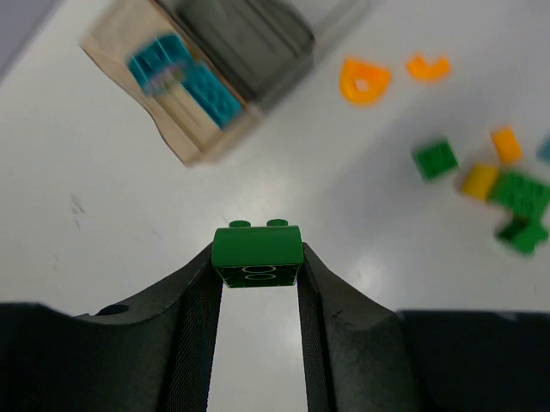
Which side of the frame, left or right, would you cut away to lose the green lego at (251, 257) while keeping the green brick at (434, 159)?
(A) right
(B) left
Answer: (B)
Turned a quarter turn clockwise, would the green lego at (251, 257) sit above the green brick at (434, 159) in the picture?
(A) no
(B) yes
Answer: (B)
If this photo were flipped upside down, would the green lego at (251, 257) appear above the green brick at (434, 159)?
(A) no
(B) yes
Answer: (B)
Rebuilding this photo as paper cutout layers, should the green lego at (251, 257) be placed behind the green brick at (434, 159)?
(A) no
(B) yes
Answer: (A)
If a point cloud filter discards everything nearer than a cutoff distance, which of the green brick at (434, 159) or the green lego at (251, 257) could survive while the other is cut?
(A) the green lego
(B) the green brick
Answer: (B)
